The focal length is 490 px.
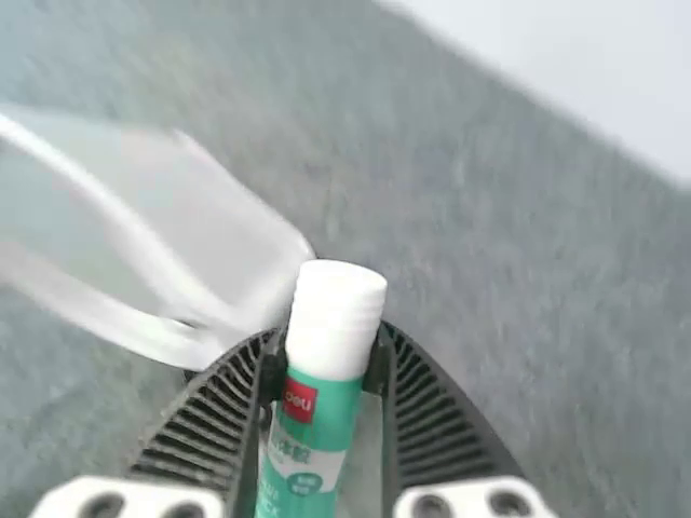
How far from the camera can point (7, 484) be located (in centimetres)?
28.1

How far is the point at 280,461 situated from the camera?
0.415ft

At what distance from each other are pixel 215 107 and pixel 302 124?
3.13 inches

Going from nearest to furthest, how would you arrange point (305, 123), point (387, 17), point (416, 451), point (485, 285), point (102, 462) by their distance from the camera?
point (416, 451)
point (102, 462)
point (485, 285)
point (305, 123)
point (387, 17)

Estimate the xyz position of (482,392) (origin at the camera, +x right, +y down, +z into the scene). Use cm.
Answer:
(8.4, 8.9, 32.5)

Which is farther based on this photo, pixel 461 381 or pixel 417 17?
pixel 417 17

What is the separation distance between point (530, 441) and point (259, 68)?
388 millimetres

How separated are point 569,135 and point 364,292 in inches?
15.75

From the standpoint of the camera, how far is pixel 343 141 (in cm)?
42.4

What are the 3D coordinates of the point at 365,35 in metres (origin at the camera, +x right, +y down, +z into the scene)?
(0.009, -0.227, 0.495)

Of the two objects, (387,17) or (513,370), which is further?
(387,17)

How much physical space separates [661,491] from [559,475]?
6.6cm

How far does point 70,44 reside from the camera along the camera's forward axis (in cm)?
45.7

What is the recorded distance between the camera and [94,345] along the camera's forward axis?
1.060 feet

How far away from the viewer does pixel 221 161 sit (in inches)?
15.91

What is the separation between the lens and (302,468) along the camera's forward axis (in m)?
0.125

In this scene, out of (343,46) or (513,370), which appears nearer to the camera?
(513,370)

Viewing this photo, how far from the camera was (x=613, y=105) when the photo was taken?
41.1 centimetres

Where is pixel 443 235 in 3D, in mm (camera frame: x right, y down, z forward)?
(69, -19, 384)

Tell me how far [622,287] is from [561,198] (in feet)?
0.288

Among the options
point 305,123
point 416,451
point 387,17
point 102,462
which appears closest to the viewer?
point 416,451

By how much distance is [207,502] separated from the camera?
7.5 cm

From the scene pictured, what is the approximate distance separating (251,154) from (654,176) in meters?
0.352
